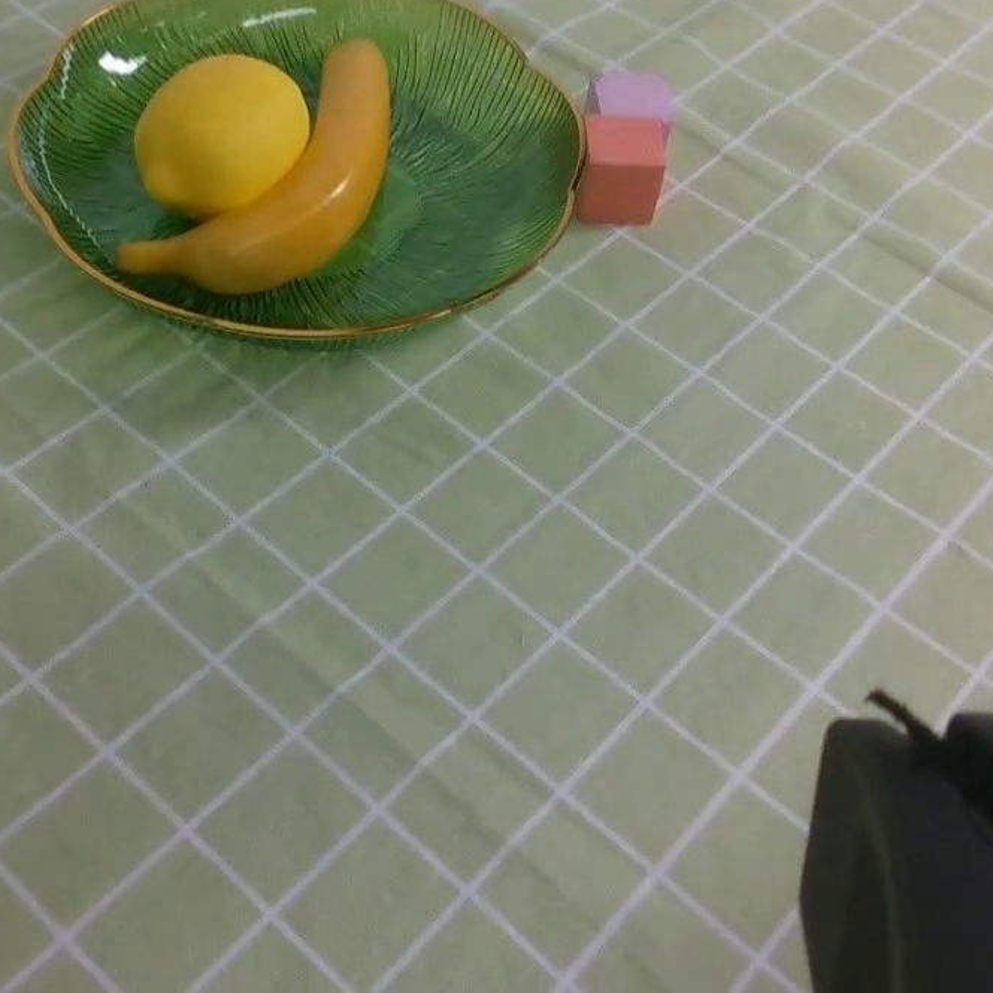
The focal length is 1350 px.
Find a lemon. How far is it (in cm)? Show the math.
Pixel: (220, 139)
Opposite edges: (147, 193), (287, 76)
Span in pixels = √((287 − 147)² + (193 − 76)²) = 182 px
Actual span ≈ 7.9 cm
Distance = focal length × actual span / span in pixels = 1350 × 7.9 / 182 = 58.6 cm
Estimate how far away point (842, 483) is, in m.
0.57
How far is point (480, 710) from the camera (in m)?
0.49
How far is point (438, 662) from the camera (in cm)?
49.9
